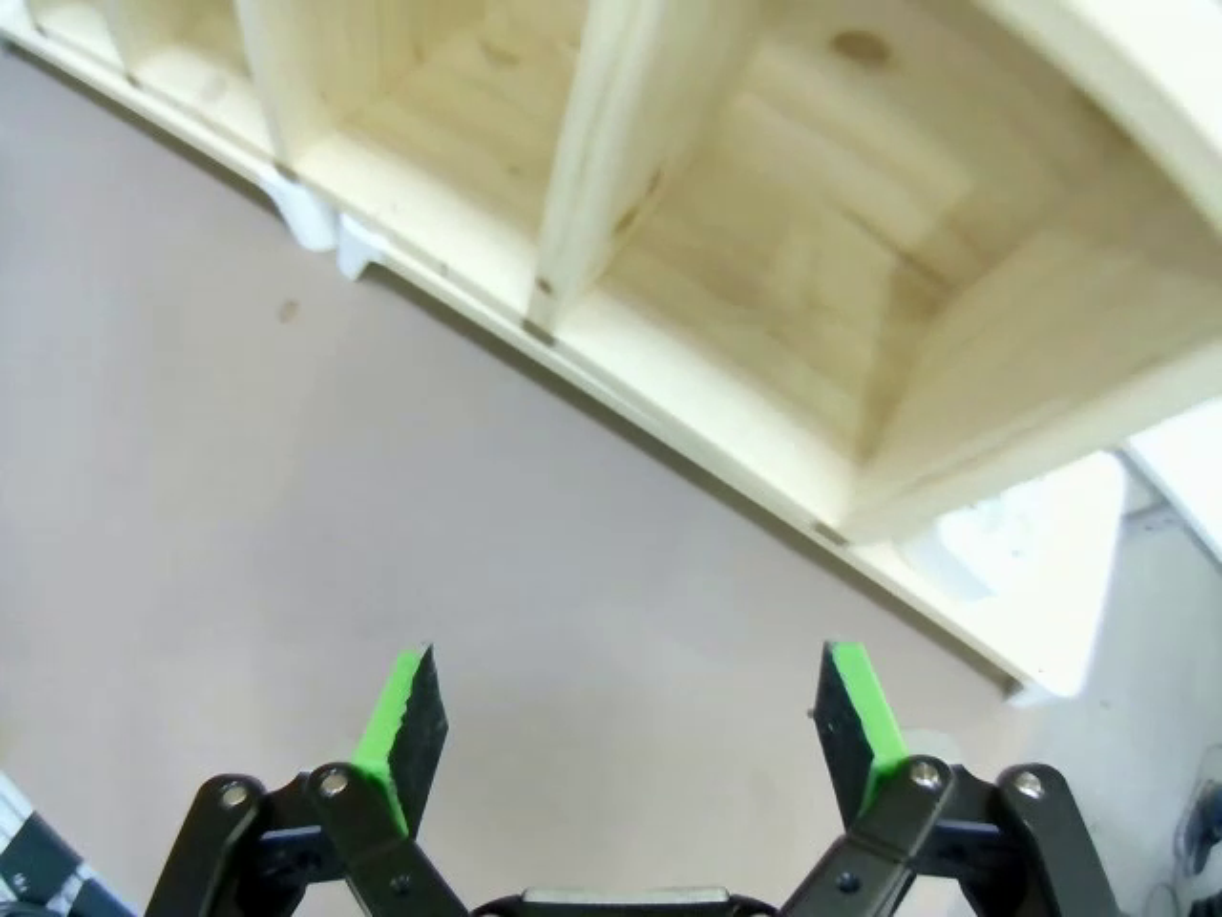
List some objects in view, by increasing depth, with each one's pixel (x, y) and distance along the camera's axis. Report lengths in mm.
- white plastic bracket: [359, 247], 369 mm
- white plastic bracket: [312, 222], 384 mm
- wooden cubby shelf: [879, 270], 400 mm

